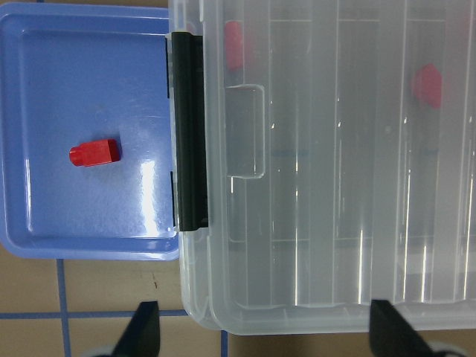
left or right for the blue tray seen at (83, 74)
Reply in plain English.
To line up with the blue tray seen at (83, 74), the gripper must shift left.

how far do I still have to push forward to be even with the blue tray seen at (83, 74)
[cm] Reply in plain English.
The gripper's remaining advance to be level with the blue tray seen at (83, 74) is 32.3 cm.

